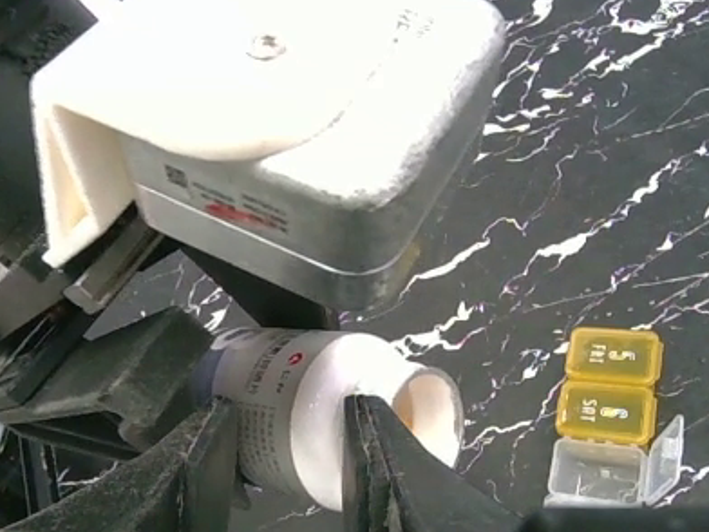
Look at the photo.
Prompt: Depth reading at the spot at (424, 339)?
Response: About 41.1 centimeters.

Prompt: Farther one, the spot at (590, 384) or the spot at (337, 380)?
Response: The spot at (590, 384).

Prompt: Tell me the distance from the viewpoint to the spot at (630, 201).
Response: About 42.1 centimeters.

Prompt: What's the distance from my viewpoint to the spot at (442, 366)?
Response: About 39.5 centimeters.

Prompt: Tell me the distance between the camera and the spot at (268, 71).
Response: About 8.2 centimeters.

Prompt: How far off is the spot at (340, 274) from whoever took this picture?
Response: About 8.9 centimeters.

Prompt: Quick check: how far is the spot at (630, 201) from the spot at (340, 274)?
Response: About 37.1 centimeters.

